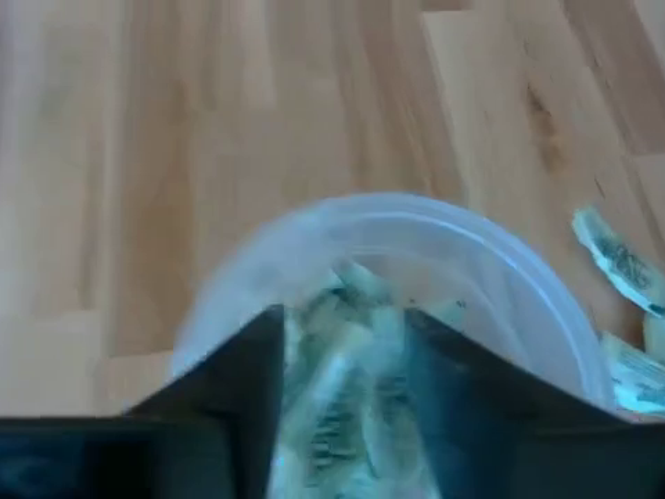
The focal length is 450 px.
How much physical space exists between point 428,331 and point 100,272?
0.158 metres

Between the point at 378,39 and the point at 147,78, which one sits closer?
the point at 147,78

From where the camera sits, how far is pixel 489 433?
0.067 m

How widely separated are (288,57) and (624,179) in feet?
0.609

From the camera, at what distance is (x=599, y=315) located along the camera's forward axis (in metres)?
0.211

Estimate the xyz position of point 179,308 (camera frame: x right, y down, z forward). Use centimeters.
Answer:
(-6.7, 2.6, 19.1)

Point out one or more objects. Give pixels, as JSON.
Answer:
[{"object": "pale green packet", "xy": [341, 381]}, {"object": "cup", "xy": [514, 300]}]

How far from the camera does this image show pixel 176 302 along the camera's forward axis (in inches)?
7.55

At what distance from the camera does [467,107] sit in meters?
0.242

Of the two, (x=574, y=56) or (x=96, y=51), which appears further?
(x=574, y=56)

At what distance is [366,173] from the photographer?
0.222 m

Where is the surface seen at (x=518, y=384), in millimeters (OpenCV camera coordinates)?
(29, 21, 70)

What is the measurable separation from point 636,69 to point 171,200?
0.266 m

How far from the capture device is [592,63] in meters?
0.261

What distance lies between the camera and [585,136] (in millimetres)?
243

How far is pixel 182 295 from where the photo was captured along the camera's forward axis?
0.193m

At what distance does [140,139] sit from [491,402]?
0.205 metres

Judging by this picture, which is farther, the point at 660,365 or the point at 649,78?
the point at 649,78
